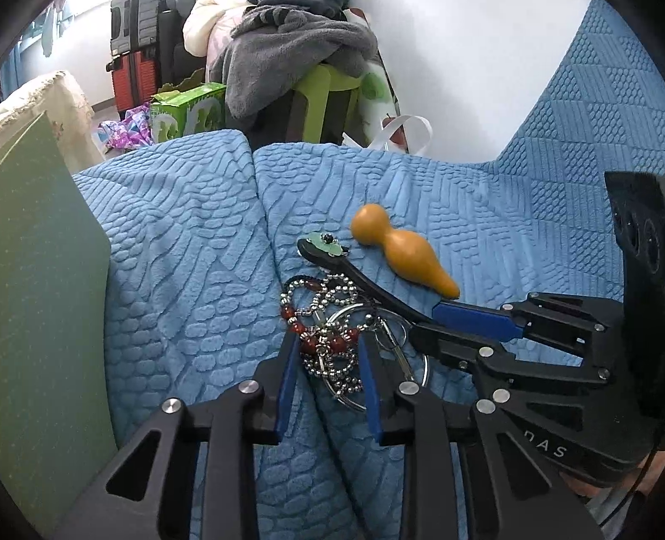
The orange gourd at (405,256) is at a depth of 0.152 meters.
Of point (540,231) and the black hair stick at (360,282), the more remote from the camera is point (540,231).
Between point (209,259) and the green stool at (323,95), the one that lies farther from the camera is the green stool at (323,95).
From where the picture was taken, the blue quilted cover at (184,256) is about 0.139 meters away.
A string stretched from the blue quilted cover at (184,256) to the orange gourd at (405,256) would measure 0.135 meters.
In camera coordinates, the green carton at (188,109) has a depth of 0.424 meters.
